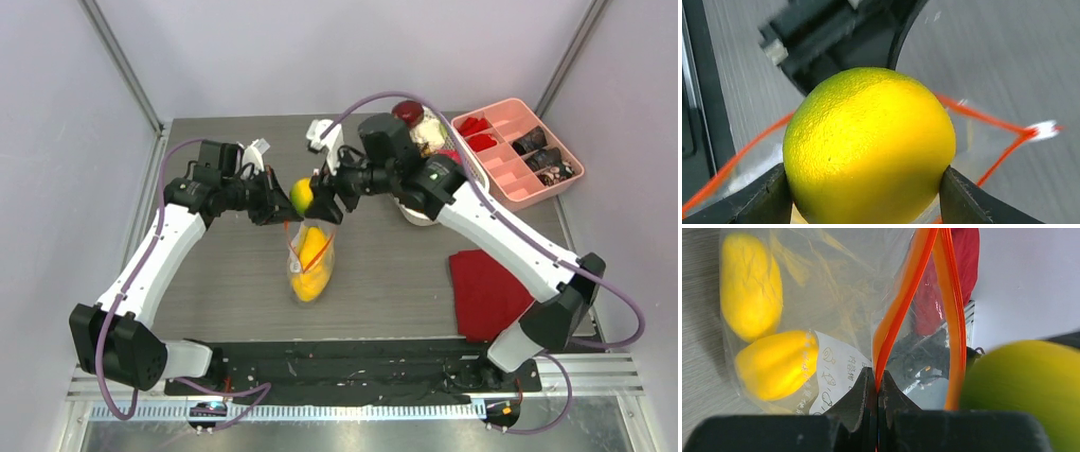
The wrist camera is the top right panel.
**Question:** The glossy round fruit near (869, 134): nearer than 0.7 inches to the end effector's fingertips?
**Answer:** no

